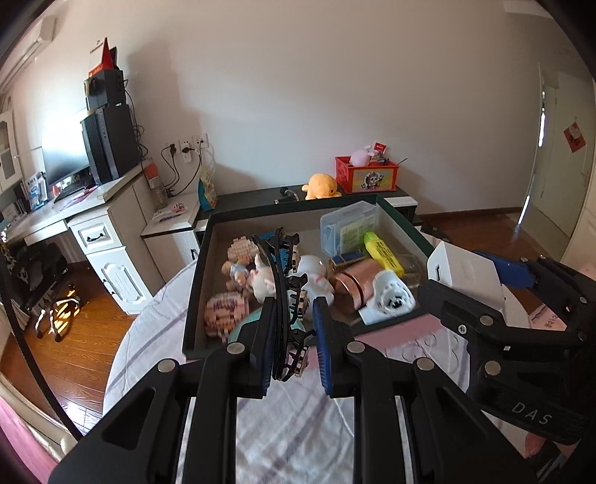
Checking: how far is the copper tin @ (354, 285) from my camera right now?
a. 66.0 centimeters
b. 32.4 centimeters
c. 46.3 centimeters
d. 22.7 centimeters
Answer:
d.
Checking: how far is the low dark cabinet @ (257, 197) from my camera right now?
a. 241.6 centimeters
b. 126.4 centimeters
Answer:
b.
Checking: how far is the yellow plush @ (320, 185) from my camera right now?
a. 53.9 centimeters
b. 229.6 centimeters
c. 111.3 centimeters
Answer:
c.
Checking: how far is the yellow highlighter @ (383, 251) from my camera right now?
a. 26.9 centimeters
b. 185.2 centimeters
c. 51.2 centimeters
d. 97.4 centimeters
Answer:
a.
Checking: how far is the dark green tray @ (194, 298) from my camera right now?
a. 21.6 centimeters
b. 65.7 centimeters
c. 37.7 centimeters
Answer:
a.
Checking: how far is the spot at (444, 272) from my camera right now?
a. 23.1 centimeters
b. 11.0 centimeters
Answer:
b.
